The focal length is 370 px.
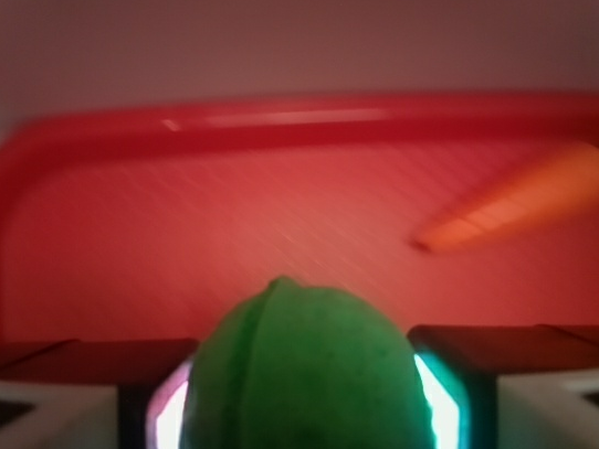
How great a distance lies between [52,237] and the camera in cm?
16.8

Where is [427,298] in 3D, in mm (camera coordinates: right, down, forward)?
(65, 38, 185)

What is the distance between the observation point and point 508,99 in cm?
18.7

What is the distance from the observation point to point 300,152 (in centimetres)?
18.5

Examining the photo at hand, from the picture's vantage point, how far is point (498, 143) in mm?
196

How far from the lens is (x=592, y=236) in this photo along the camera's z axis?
0.200 meters

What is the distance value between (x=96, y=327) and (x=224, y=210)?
8.2cm

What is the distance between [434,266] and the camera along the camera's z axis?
187 millimetres

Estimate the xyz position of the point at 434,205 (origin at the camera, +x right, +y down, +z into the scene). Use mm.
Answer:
(70, -10, 190)

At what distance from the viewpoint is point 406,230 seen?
0.187m

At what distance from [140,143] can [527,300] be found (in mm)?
214

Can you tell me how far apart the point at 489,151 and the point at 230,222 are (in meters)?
0.143

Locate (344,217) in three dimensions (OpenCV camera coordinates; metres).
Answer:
(0.022, -0.003, 0.184)

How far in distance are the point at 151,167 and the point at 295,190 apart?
72mm

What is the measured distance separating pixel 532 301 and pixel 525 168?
0.238ft

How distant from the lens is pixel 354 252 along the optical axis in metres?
0.183

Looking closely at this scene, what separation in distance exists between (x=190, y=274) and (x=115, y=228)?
43 millimetres

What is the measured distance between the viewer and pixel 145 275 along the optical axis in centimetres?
17.1
